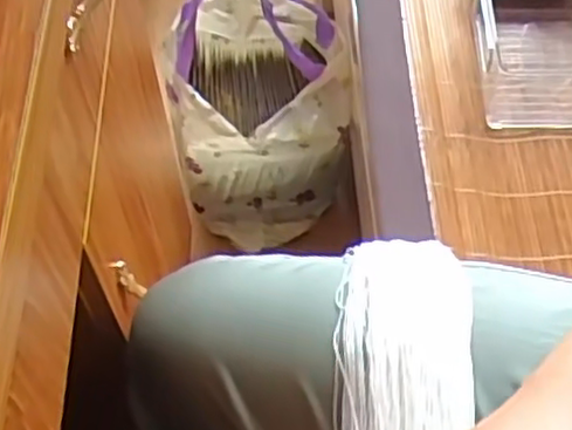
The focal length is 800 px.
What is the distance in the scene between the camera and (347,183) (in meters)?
1.08

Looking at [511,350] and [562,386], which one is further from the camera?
[511,350]

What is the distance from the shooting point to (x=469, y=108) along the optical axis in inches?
27.65

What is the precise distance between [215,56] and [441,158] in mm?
529

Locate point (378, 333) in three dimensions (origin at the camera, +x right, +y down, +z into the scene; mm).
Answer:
(49, 63, 425)

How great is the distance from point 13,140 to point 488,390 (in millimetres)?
261

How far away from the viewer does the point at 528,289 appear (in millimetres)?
462

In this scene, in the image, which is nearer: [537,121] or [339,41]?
[537,121]

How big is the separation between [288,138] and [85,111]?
50.8cm

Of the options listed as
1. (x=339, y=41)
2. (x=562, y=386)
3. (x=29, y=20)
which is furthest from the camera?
(x=339, y=41)

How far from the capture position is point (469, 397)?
15.55 inches

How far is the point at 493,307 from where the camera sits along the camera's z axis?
1.472 ft

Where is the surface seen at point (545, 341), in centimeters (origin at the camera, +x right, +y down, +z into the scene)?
(13.6, 6.6, 41.9)

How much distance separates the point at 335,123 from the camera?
3.362ft

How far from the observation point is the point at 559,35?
2.609 feet

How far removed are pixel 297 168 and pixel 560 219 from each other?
1.457ft

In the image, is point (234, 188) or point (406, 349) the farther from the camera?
point (234, 188)

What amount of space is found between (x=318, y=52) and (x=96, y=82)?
628 mm

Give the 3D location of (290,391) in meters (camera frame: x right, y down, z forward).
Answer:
(0.003, 0.098, 0.446)

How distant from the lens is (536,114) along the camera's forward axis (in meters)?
0.71

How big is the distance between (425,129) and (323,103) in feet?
1.10

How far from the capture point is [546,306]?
446 mm

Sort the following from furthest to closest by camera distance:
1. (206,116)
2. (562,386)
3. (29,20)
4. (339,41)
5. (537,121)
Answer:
1. (339,41)
2. (206,116)
3. (537,121)
4. (29,20)
5. (562,386)
